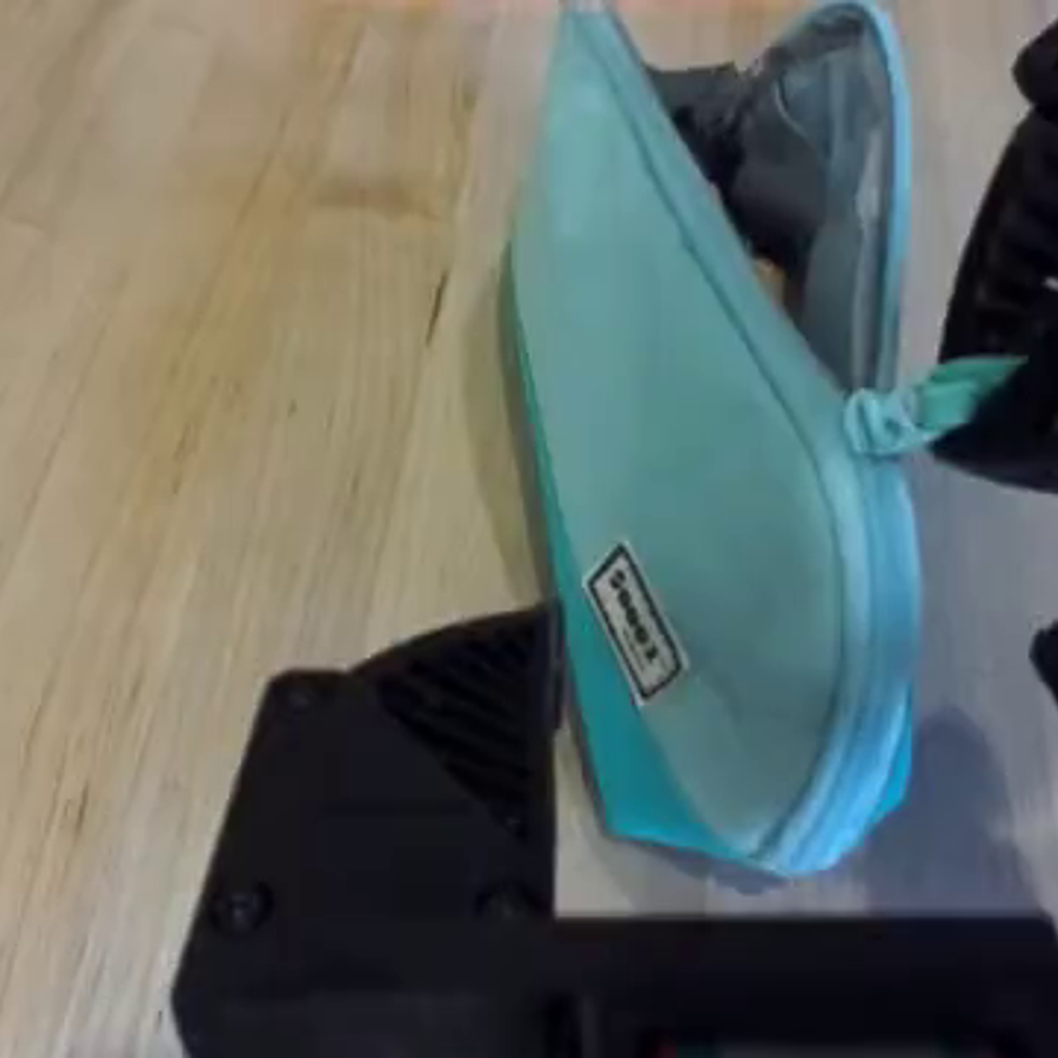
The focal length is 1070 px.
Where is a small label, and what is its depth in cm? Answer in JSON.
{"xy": [645, 642], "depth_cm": 23.8}
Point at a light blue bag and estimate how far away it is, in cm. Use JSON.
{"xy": [721, 427], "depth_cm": 21.8}
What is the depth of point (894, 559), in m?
0.197
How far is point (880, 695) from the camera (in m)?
0.197
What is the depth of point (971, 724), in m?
0.285
